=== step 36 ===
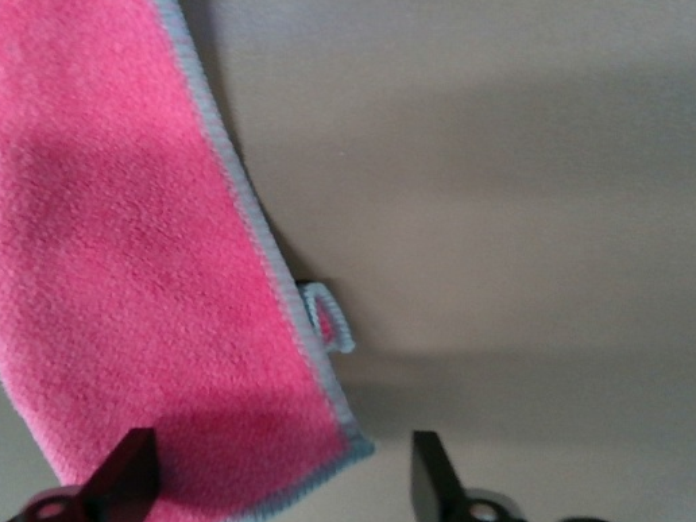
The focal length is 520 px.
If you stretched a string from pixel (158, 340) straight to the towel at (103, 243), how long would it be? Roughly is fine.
Around 3 centimeters.
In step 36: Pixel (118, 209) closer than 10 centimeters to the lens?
No.
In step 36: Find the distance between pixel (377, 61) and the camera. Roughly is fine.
Around 14 centimeters.
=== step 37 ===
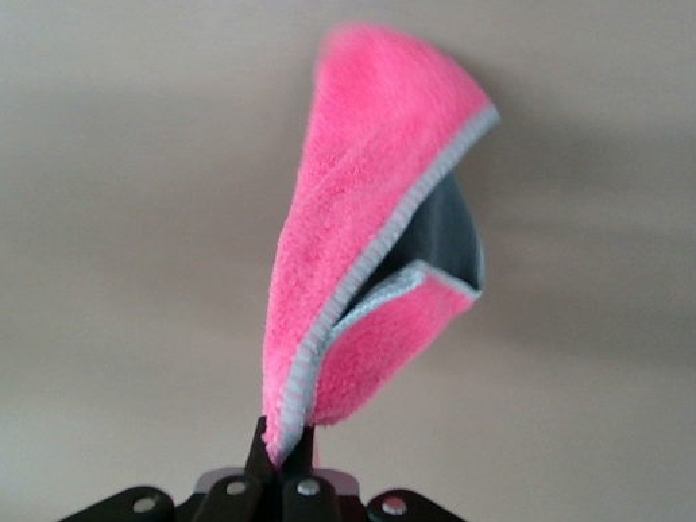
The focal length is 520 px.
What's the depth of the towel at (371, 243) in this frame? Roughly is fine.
Around 17 centimeters.
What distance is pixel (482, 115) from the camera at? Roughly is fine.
Around 25 centimeters.
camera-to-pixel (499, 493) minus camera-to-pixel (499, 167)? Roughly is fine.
Around 9 centimeters.
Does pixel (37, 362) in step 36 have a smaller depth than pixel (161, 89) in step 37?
Yes.
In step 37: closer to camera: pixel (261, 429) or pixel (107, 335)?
Pixel (261, 429).
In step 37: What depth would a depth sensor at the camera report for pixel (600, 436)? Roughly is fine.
Around 34 centimeters.
